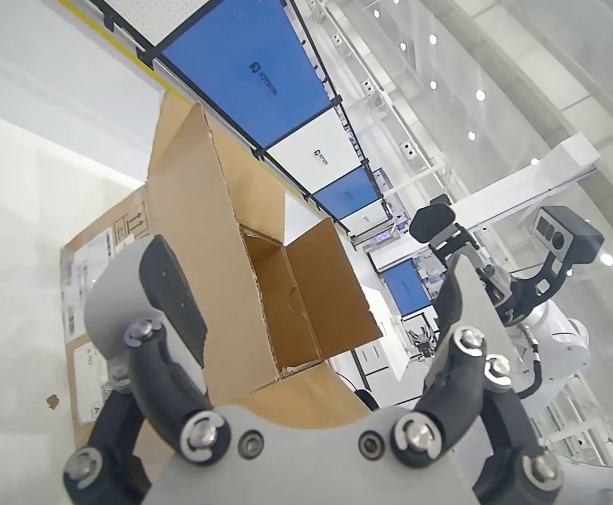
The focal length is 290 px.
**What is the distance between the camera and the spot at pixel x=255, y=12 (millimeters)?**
1999 mm

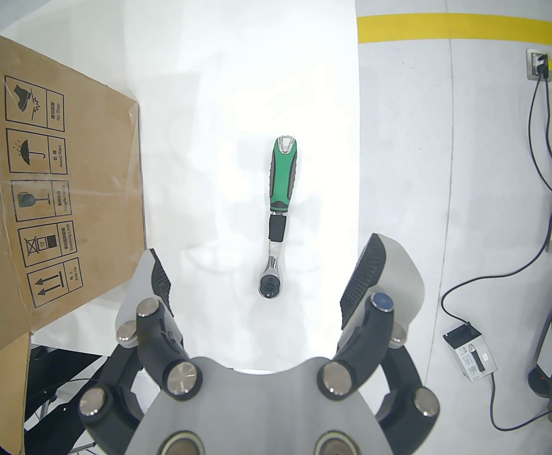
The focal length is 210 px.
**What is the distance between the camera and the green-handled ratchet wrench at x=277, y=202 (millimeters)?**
246 mm

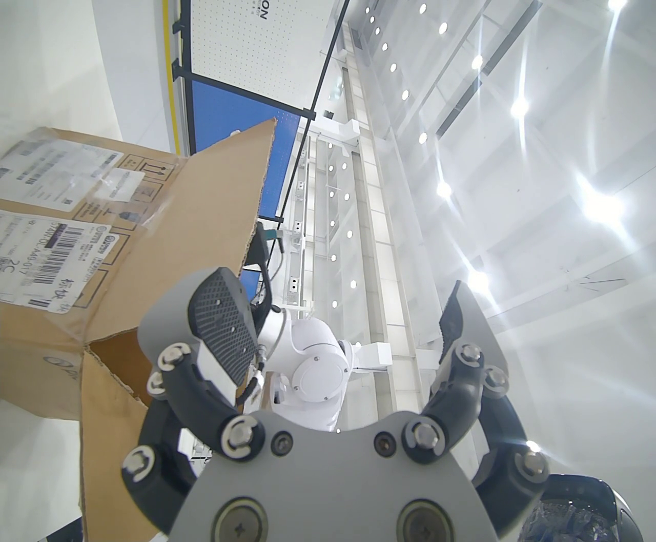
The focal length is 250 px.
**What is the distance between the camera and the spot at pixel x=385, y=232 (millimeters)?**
6238 mm

